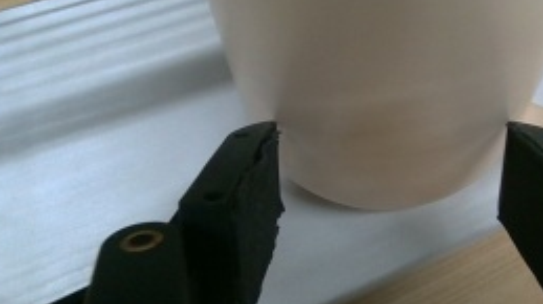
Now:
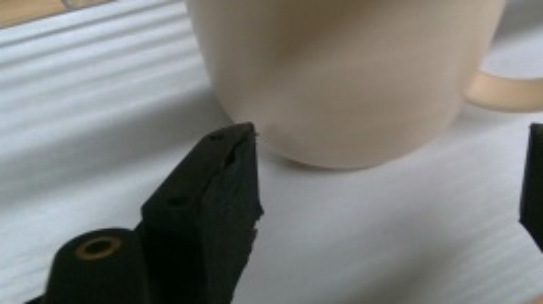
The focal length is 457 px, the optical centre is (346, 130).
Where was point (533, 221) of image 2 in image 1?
on the gripper
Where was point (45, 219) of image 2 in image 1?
[81, 152]
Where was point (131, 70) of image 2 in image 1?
[156, 29]
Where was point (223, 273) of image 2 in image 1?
on the gripper
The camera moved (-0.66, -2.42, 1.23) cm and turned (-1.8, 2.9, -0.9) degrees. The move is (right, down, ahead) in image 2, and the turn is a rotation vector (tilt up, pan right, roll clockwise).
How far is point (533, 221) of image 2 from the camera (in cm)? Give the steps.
Match in image 1: it moves with the camera, so can't triangulate
Depth by eye ≈ 9.4 cm
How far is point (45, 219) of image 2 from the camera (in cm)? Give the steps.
Match in image 1: (81, 152)
Lens distortion: small
Without the rotation = (81, 152) rotated by (1.8, -2.9, 0.9) degrees = (49, 134)
Shift in y = 134 - 219 = -85 px
Pixels from centre = 134 - 130 = 4 px
Depth = (focal length * move down - pixels from centre * move ahead) / shift = (457 * (-2.42) - 4 * 1.23) / (-85) = (-1105.94 - 4.92) / (-85) = -1110.86 / (-85) = 13.1 cm
